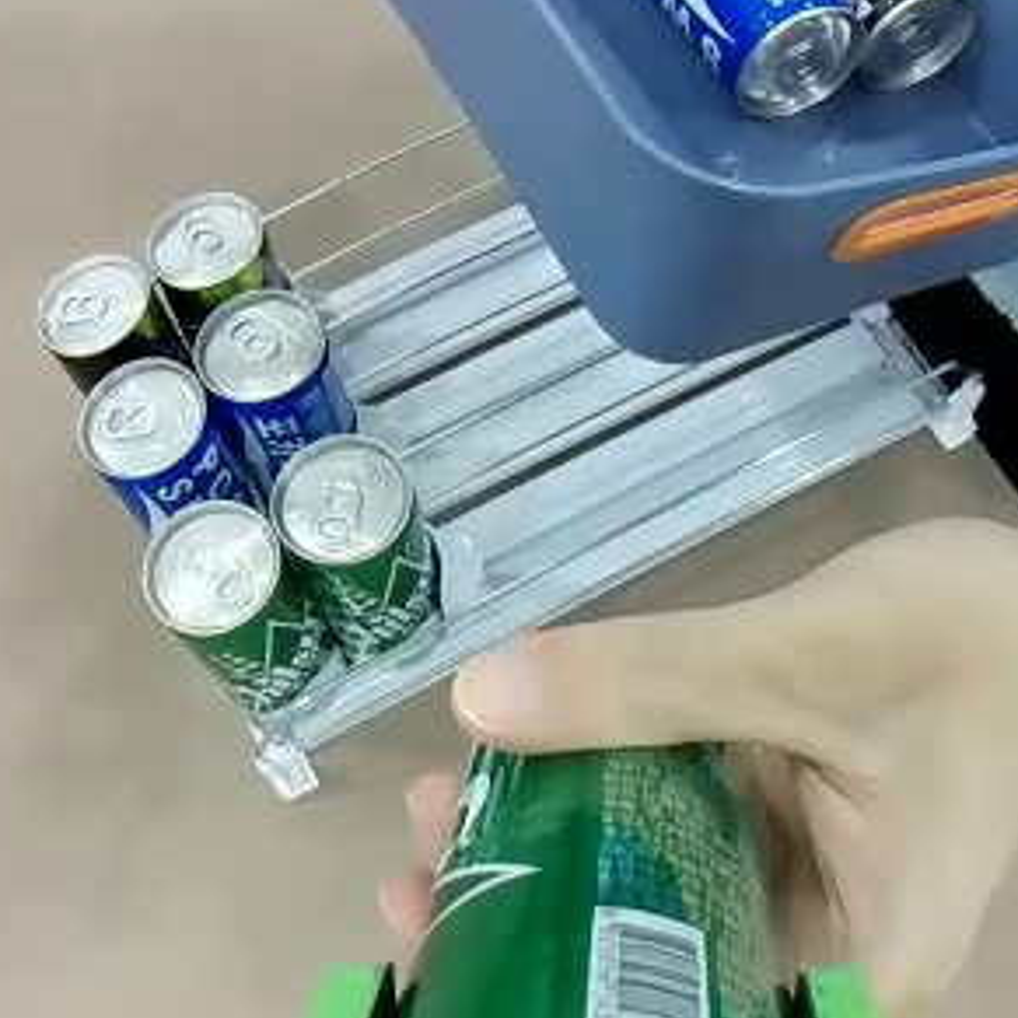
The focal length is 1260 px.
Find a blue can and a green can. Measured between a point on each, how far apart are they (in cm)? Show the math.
Blue can: pixel (155, 442), depth ≈ 45.5 cm
Green can: pixel (225, 592), depth ≈ 43.9 cm
Difference across the image ≈ 6.8 cm
Depth difference = 45.5 − 43.9 = 1.6 cm
Straight-line distance = √(difference across the image² + depth difference²) = √(6.8² + 1.6²) = 7.0 cm
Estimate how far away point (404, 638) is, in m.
0.53
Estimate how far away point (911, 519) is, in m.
0.59
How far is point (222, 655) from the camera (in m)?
0.46
